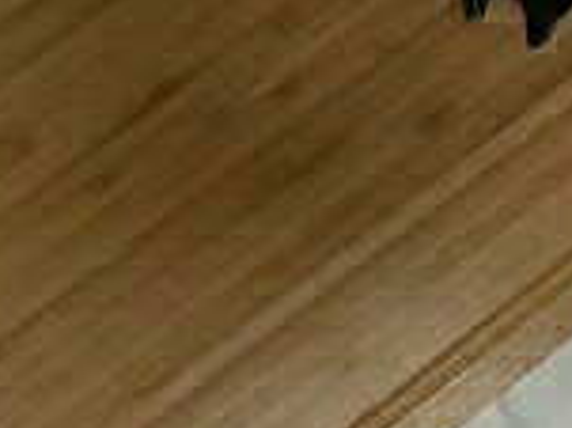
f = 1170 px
What depth would a depth sensor at the camera report for the point at (524, 119)?
453 mm.
Between the cutting board at (225, 251) and the point at (123, 126), how far is it?
64 mm.
Quick one: depth of the cutting board at (225, 251)?
449 mm.
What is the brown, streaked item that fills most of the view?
It is a flat wooden surface, possibly a board, with visible grain.
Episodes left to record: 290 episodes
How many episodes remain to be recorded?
290 episodes
Depth estimate for the point at (172, 285), please.
448 mm.
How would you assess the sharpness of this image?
The image is blurry and lacks fine detail.
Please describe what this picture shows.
The picture shows a close view of a brown wooden surface with diagonal grain, a dark object at the top right and a pale surface at the bottom right corner.
